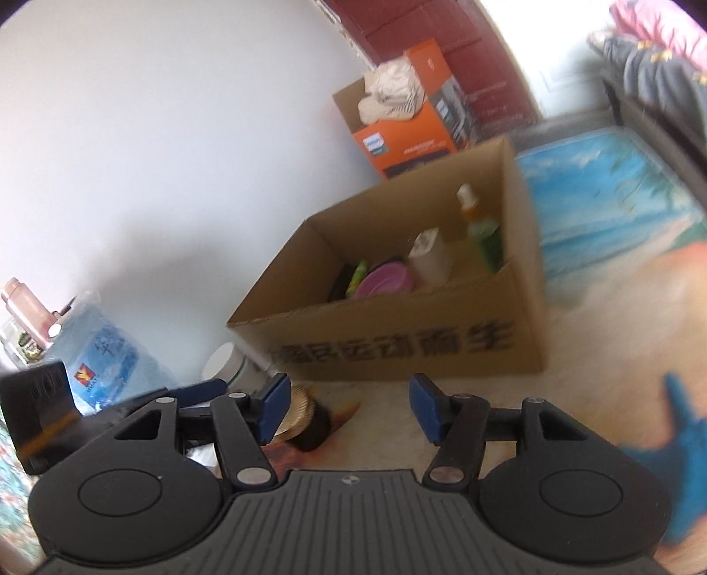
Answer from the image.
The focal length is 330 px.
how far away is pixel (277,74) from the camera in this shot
114.4 cm
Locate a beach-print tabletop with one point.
(618,212)
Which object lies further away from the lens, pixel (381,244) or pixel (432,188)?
pixel (381,244)
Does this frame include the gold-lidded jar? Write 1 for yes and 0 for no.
1
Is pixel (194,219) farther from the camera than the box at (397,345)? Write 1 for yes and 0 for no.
1
